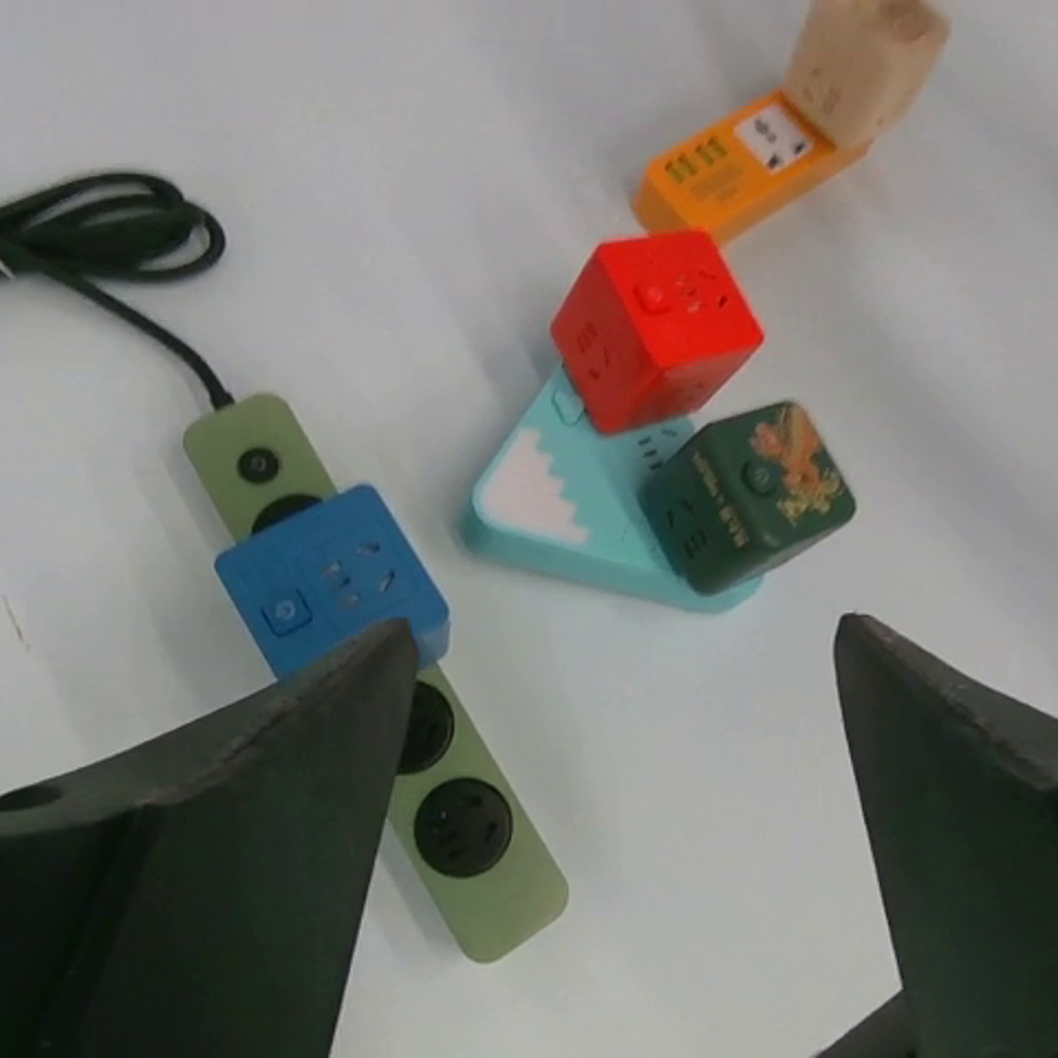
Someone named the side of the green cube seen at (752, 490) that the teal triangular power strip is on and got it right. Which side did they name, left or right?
Left.
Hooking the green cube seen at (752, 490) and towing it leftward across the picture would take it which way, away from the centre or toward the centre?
Toward the centre.
